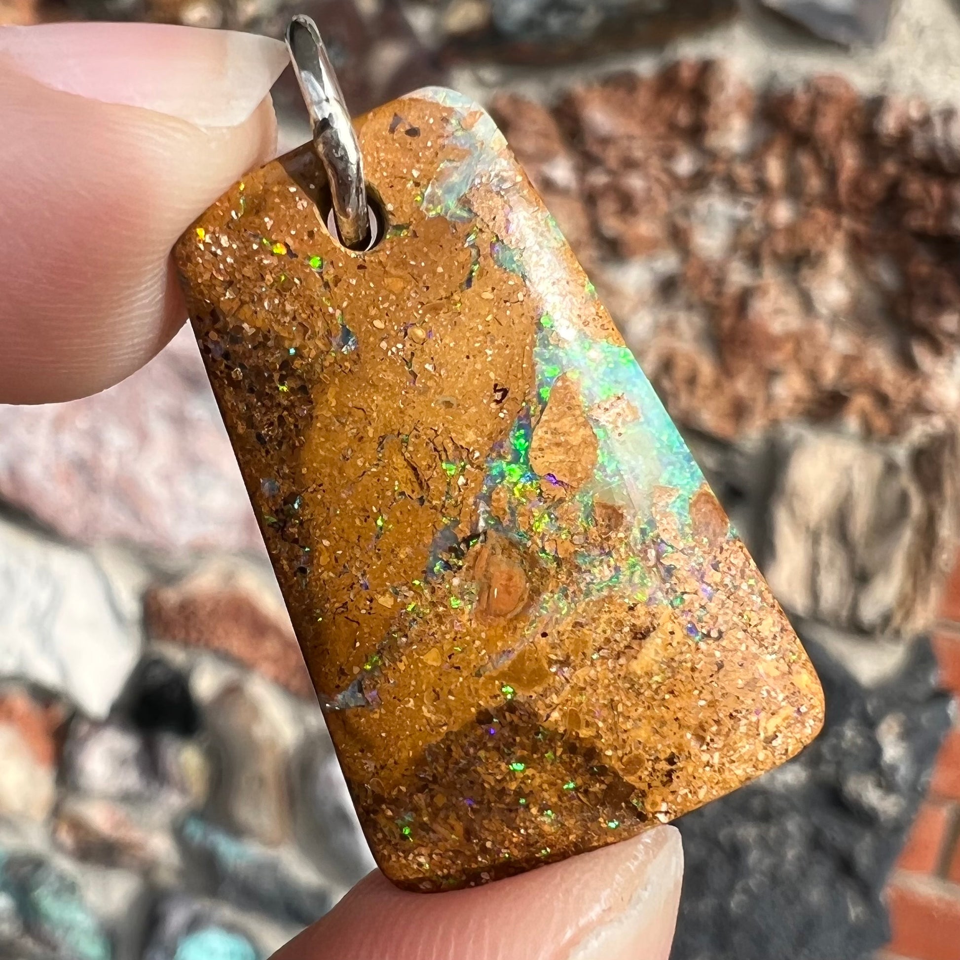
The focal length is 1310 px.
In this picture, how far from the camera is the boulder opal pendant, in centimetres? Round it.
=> That's 5 cm.
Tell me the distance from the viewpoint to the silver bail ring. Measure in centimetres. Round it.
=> It's 5 cm away.
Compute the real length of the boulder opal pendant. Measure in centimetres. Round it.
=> About 3 cm, I think.
